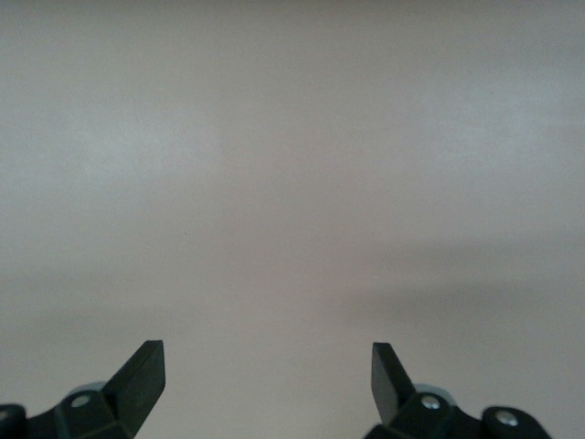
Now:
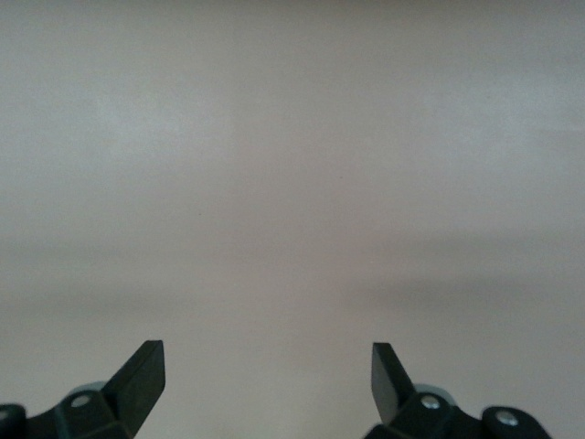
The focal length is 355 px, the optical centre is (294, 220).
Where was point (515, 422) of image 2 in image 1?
on the gripper
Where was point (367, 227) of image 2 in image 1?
[370, 239]
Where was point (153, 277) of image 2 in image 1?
[135, 306]
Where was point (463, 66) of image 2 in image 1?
[463, 61]
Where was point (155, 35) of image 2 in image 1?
[130, 41]
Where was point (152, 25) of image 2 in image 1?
[126, 31]
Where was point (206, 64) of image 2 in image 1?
[186, 71]
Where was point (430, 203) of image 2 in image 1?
[437, 210]
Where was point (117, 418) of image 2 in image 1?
on the gripper
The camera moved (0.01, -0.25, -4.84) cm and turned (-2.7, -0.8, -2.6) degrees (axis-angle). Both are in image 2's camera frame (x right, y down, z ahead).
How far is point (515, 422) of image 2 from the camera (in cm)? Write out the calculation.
Match in image 1: it moves with the camera, so can't triangulate
Depth by eye ≈ 9.2 cm
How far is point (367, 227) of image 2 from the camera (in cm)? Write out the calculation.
Match in image 1: (370, 239)
Lens distortion: small
With the camera's turn undone = (370, 239) rotated by (2.7, 0.8, 2.6) degrees = (375, 226)
Disparity in x = 375 − 367 = 8 px, too small to triangulate
Depth by eye ≈ 55.4 cm
